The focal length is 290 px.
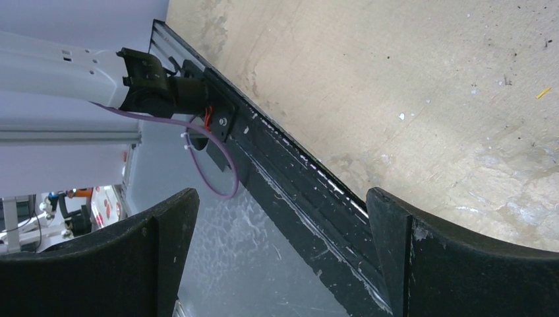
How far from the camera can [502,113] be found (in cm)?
21.7

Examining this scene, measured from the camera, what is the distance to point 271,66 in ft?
1.301

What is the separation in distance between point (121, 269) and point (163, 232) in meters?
0.028

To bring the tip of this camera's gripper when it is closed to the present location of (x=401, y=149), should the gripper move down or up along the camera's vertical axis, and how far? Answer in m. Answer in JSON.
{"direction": "up", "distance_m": 0.028}

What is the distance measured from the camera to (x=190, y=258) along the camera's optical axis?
1.980 ft

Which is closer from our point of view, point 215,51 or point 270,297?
point 270,297

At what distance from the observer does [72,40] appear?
57.8 cm

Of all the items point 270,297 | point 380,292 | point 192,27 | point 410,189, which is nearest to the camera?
point 410,189

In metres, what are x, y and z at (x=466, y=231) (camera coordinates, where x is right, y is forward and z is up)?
(0.056, 0.088, -0.021)

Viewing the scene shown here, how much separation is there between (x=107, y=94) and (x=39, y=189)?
2.432 ft

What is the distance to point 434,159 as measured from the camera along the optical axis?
0.837ft

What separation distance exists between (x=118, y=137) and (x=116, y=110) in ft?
1.271

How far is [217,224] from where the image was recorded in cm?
51.7

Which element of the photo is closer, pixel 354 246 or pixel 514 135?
pixel 514 135

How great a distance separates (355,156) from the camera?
313 millimetres

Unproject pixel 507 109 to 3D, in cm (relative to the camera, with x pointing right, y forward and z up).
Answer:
(17.0, 21.4, 4.0)

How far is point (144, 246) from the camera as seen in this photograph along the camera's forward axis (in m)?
0.093

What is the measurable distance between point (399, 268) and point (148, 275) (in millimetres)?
91

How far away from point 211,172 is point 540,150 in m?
0.448

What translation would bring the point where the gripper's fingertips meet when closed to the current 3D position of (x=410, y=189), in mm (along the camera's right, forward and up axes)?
(122, 123, -10)

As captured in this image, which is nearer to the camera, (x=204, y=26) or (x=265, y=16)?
(x=265, y=16)

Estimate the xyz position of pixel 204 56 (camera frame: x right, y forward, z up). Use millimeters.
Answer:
(-148, 522, 194)

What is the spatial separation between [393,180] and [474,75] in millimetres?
114

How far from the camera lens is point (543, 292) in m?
0.051

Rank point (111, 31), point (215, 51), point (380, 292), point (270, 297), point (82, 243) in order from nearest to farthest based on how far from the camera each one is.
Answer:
point (82, 243) < point (380, 292) < point (270, 297) < point (215, 51) < point (111, 31)

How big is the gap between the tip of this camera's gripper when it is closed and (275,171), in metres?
0.251

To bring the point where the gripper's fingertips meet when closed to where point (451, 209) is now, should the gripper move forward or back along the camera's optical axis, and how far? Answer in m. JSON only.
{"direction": "forward", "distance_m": 0.098}
